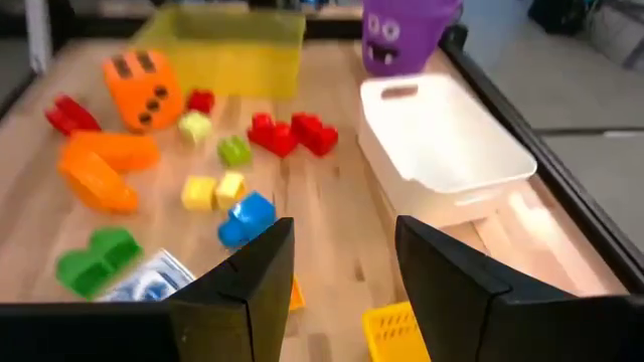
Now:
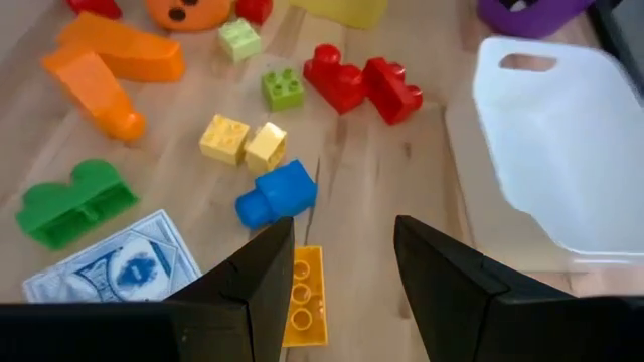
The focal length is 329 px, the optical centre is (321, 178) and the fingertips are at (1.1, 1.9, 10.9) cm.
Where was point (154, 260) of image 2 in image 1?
[165, 283]
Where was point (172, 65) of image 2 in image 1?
[151, 153]
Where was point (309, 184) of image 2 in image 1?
[269, 207]
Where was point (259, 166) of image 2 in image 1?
[229, 204]
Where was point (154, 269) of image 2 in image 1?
[166, 289]
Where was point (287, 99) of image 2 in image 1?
[239, 156]
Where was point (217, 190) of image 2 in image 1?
[201, 230]
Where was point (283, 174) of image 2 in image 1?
[248, 203]
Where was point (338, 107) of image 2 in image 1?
[279, 153]
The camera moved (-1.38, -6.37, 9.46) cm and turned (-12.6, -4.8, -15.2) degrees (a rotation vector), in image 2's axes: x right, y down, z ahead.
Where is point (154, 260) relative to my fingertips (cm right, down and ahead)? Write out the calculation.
Match in image 1: (165, 283)
Lens distortion: small
Without the rotation = (165, 283) rotated by (12.6, 4.8, 15.2) degrees = (190, 168)
Shift in y = 168 - 260 = -92 px
Pixels from centre = 168 - 178 = -10 px
Depth = (focal length * move down - pixels from centre * move ahead) / shift = (329 * (-6.37) - (-10) * 9.46) / (-92) = (-2095.73 - (-94.6)) / (-92) = -2001.13 / (-92) = 21.8 cm
Right of the camera = (x - centre x) * depth / focal length = (154 - 321) * 21.8 / 329 = -11.1 cm
Down from the camera = (y - centre y) * depth / focal length = (260 - 178) * 21.8 / 329 = 5.4 cm
From the fingertips = (right, down, depth) - fingertips = (-11.1, 5.4, 21.8) - (1.1, 1.9, 10.9) = (-12.2, 3.5, 10.9) cm
Would closing now pinch that exact spot? no
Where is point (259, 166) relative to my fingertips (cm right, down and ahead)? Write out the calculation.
Match in image 1: (229, 204)
Lens distortion: small
Without the rotation = (229, 204) rotated by (12.6, 4.8, 15.2) degrees = (263, 111)
Shift in y = 111 - 166 = -55 px
Pixels from centre = 111 - 178 = -67 px
Depth = (focal length * move down - pixels from centre * move ahead) / shift = (329 * (-6.37) - (-67) * 9.46) / (-55) = (-2095.73 - (-633.82)) / (-55) = -1461.91 / (-55) = 26.6 cm
Right of the camera = (x - centre x) * depth / focal length = (259 - 321) * 26.6 / 329 = -5.0 cm
Down from the camera = (y - centre y) * depth / focal length = (166 - 178) * 26.6 / 329 = -1.0 cm
From the fingertips = (right, down, depth) - fingertips = (-5.0, -1.0, 26.6) - (1.1, 1.9, 10.9) = (-6.1, -2.9, 15.7) cm
Would closing now pinch that exact spot? no
